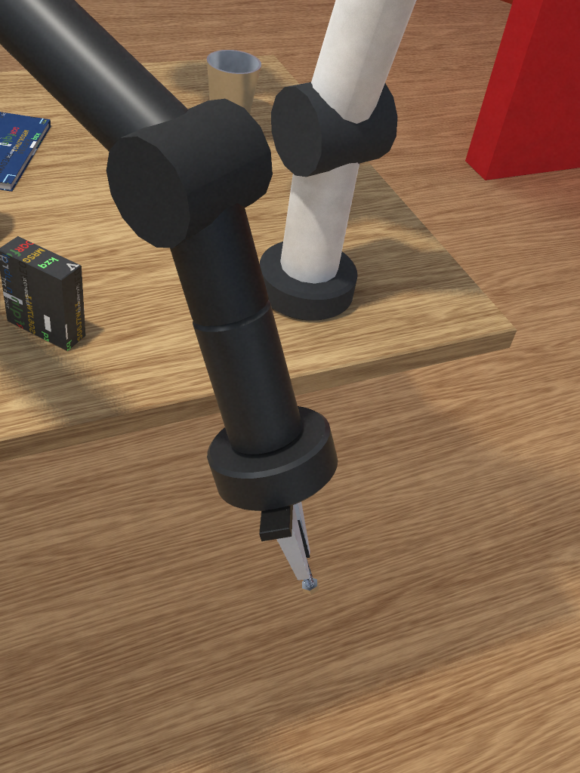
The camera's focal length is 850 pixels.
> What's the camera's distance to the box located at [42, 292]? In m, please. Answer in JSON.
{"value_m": 0.76}
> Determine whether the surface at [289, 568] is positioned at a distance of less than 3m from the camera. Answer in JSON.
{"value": true}
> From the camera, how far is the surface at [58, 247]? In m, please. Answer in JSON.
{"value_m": 0.91}
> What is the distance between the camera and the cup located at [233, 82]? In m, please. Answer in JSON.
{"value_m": 1.08}
